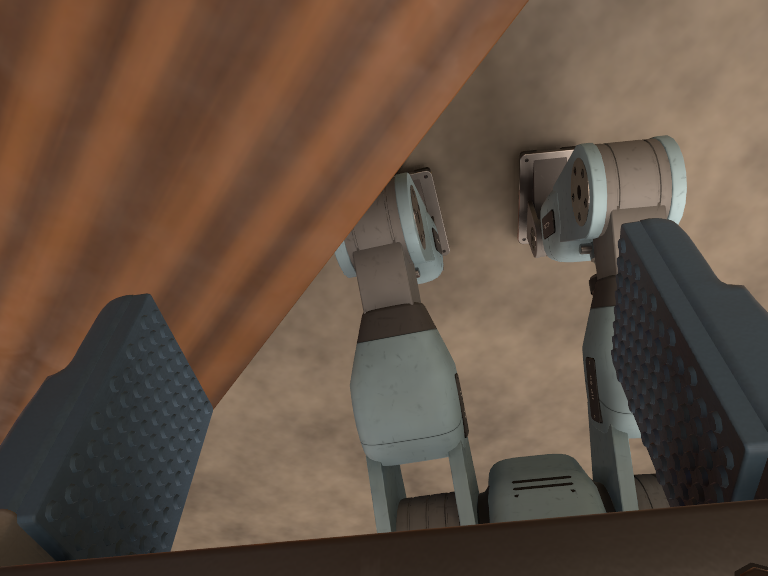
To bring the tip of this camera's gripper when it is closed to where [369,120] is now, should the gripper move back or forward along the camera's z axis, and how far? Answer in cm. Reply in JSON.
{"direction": "forward", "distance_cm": 21.5}

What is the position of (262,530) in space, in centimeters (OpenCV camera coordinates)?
(-45.0, 89.9, 222.2)

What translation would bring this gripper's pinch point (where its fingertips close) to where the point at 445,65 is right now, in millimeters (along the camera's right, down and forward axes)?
(32, -130, 195)

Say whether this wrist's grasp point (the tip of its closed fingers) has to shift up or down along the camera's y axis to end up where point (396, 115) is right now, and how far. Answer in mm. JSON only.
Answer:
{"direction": "up", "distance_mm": 107}

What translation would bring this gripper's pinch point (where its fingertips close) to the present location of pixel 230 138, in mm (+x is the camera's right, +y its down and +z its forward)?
(-92, -97, 223)

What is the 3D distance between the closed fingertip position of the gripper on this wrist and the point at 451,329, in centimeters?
147.2

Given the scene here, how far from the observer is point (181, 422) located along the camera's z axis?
0.13 metres

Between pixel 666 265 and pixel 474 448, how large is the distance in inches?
74.30

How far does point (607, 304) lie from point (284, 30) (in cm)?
58.1

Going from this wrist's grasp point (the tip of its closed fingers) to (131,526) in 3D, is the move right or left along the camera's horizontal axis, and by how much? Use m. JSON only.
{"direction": "left", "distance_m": 0.047}

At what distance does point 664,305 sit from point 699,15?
124.4 centimetres

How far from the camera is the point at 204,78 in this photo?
0.33 meters

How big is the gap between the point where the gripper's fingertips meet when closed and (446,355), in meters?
0.67

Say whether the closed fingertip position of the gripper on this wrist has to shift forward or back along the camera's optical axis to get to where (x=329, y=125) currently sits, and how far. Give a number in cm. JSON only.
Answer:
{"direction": "forward", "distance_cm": 21.7}

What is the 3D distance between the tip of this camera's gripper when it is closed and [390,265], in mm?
673

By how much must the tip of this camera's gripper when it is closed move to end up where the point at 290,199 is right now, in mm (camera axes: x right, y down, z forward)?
(-60, -65, 248)

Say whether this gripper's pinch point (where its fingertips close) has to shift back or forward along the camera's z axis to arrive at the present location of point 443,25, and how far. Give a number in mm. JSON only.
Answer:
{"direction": "forward", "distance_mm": 182}

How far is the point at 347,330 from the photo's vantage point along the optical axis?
1596 millimetres

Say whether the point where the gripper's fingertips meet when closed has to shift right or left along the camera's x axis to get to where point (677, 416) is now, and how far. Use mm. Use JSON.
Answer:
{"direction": "right", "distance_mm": 46}

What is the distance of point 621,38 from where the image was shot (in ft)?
3.70
